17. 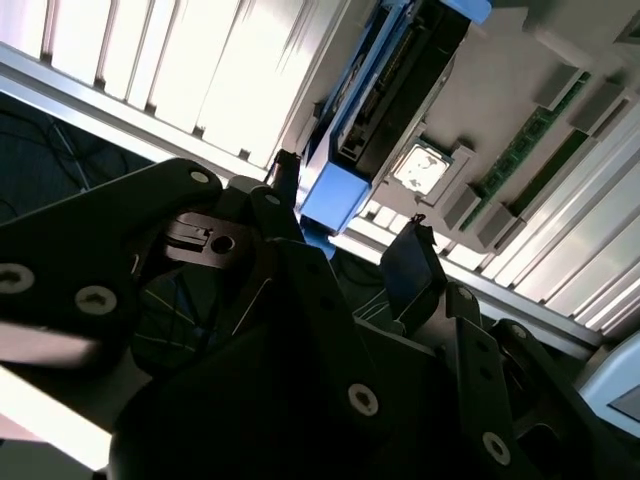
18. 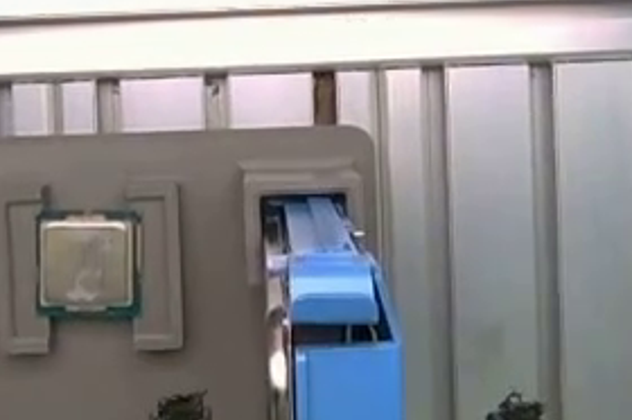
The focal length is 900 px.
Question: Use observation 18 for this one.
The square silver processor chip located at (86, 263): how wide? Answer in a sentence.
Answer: I'd put it at 1.4 in.

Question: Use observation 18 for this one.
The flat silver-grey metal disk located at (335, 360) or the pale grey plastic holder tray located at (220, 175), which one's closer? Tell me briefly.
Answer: Looks like the flat silver-grey metal disk.

